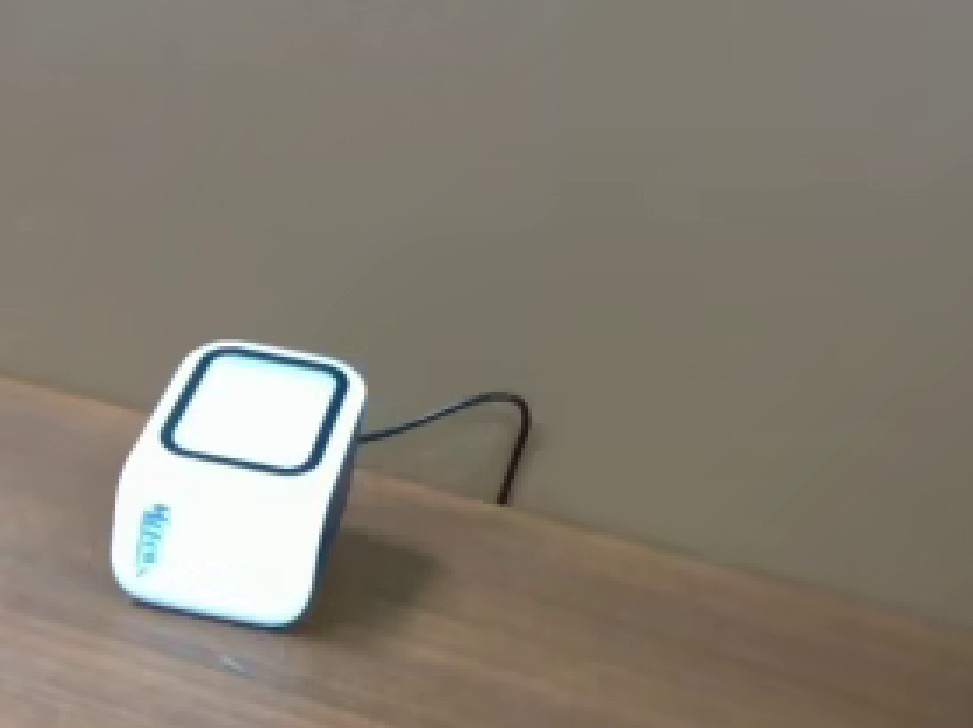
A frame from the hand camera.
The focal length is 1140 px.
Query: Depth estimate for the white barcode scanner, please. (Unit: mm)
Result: 496 mm
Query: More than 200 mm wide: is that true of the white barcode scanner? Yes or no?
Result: No
